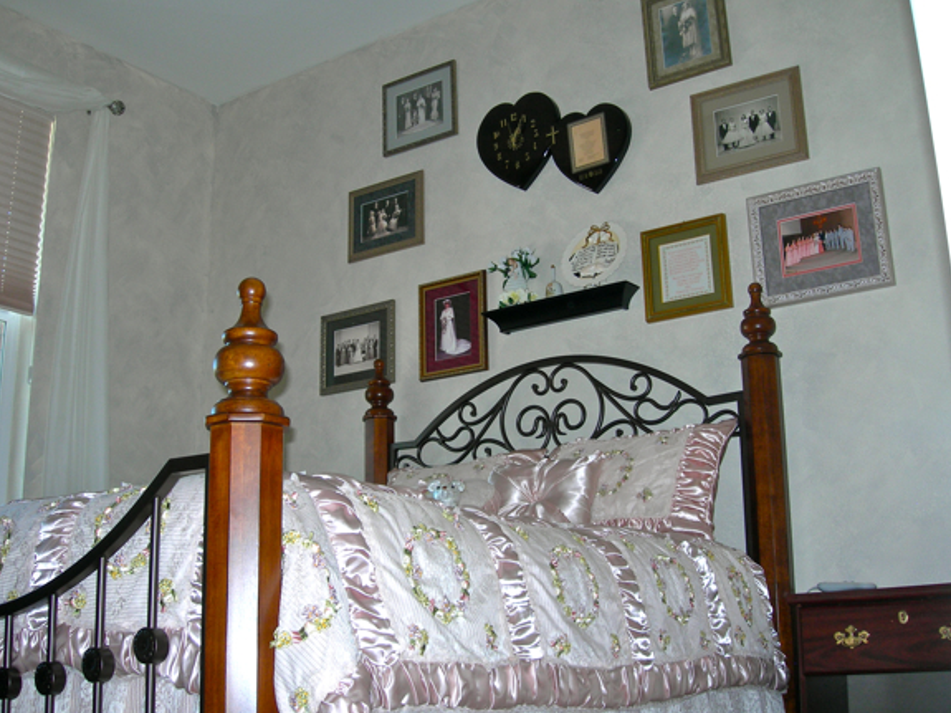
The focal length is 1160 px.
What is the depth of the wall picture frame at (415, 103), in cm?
486.4
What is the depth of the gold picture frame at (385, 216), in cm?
473.8
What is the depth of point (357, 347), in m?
4.814
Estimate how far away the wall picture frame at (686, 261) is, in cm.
392.5
